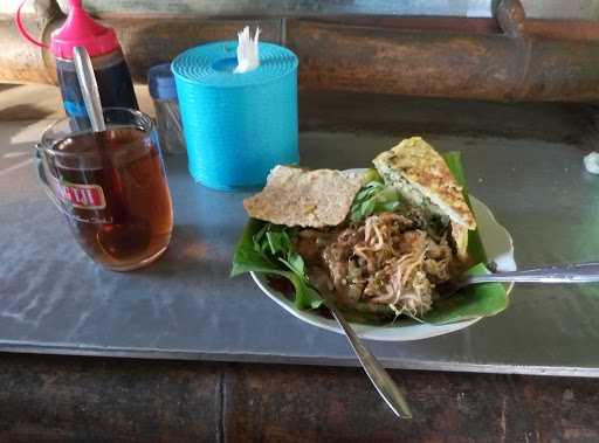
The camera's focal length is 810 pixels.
The glass of iced tea at (110, 187) is how far from the camera? I need it in mm. Number only. 632
The food on plate at (364, 233) is how far from the camera? I need it in mm. Number only. 649
The blue plastic tissue container is how far from the camera? I need it in mm. Number only. 724
The metal spoon at (371, 365) is how far from the camera? I need it in mm. Number only. 568
The point at (130, 351) is how far from the camera? I need it in mm. Number only. 610
The point at (264, 271) is how far from the camera? I need it in mm. Number only. 628
Tell me how far into the scene the point at (538, 228) sits, measured from the camera. I need it in mm. Number only. 735
